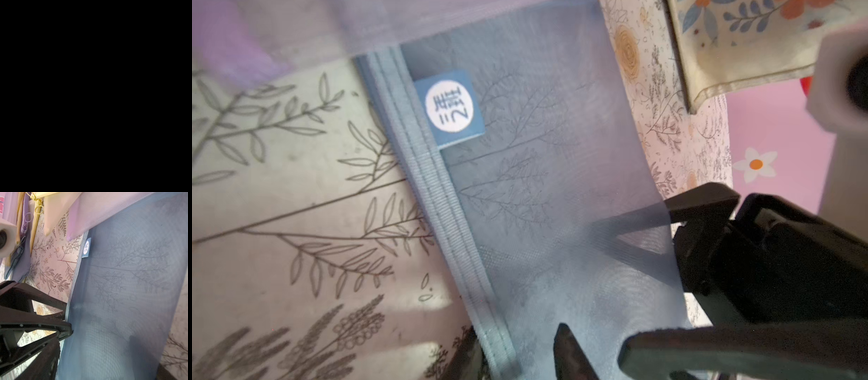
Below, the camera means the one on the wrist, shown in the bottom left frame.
The gripper needs to line up with the pencil pouch @ (132, 289); what side-to-side move does that take (m)?
Answer:
Right: 0.038 metres
The pencil pouch @ (132, 289) — how far ahead of the fingertips along the approach axis (m)?
Answer:
0.030 metres
Seen from my wrist camera, is the pencil pouch @ (132, 289) above or below my line, and how far (m)?
Answer:
Up: 0.037 metres
